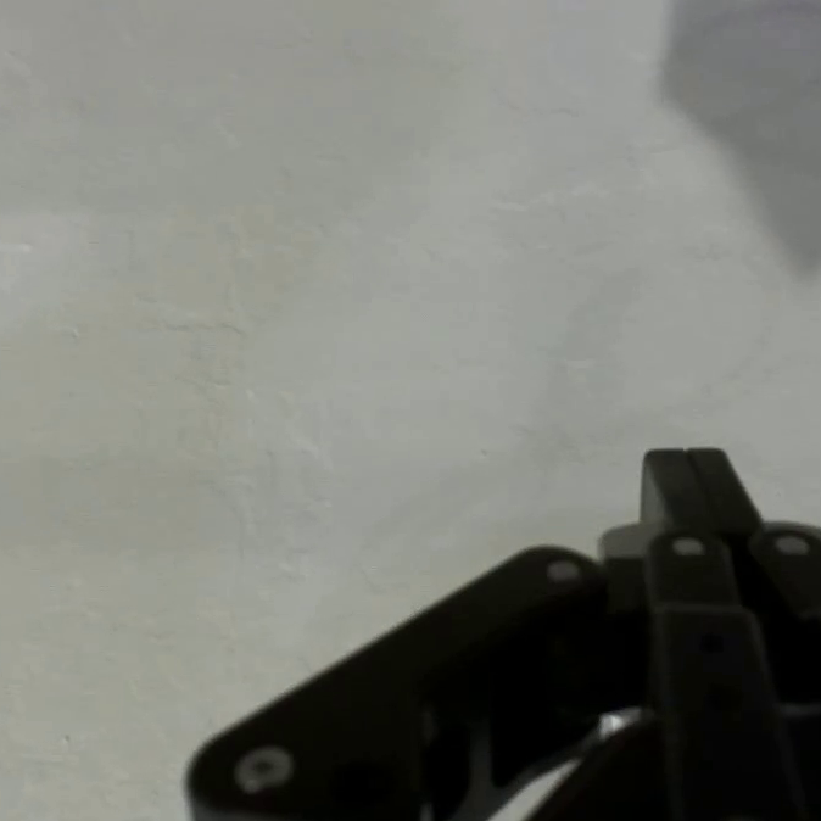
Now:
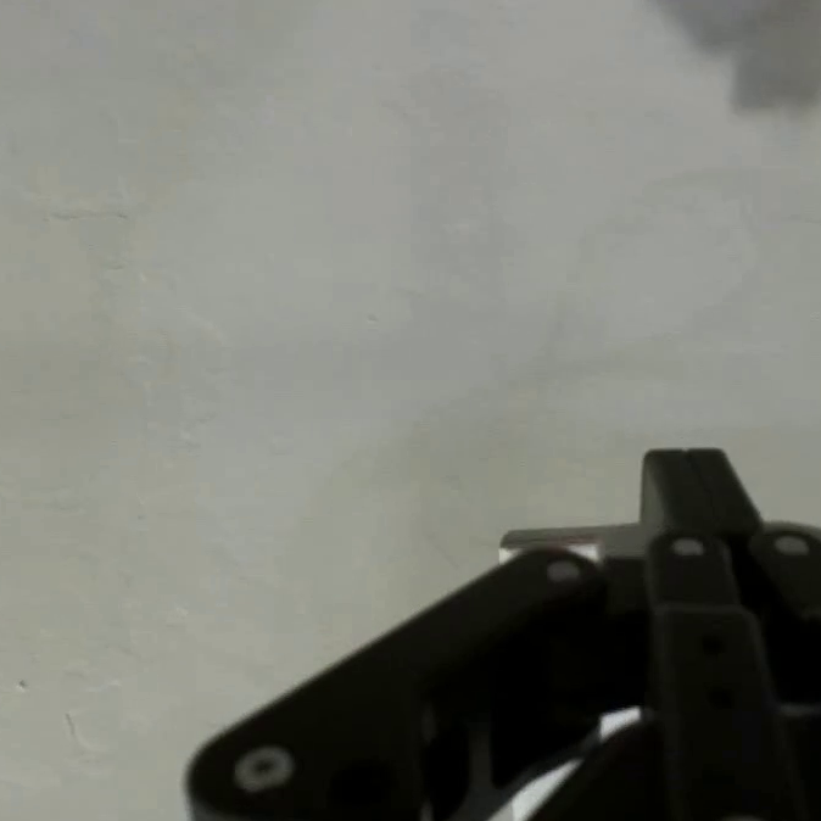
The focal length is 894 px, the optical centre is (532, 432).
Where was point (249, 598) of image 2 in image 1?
hidden
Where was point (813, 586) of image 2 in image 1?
on the gripper
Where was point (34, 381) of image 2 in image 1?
[131, 496]
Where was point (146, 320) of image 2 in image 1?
[252, 440]
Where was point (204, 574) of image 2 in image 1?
hidden
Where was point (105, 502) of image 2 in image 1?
[194, 631]
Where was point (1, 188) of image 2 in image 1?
[116, 294]
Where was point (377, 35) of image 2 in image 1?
[503, 167]
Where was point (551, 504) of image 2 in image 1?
hidden
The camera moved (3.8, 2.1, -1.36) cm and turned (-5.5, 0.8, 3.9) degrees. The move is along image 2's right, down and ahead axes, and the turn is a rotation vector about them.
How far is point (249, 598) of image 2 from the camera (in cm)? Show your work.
Match in image 1: hidden, so can't triangulate
Depth ≈ 30.9 cm
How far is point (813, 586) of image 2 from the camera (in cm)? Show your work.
Match in image 1: it moves with the camera, so can't triangulate
Depth ≈ 11.9 cm
